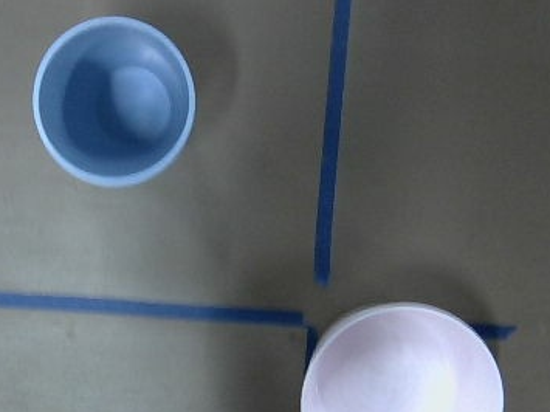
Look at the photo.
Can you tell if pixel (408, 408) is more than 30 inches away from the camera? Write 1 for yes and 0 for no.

0

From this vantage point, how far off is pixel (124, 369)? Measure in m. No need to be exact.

About 0.46 meters from the camera.

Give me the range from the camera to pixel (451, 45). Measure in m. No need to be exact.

About 0.46 meters from the camera.

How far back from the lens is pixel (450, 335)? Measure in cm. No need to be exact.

Approximately 45 centimeters.

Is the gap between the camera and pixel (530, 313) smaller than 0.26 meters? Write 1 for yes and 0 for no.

0

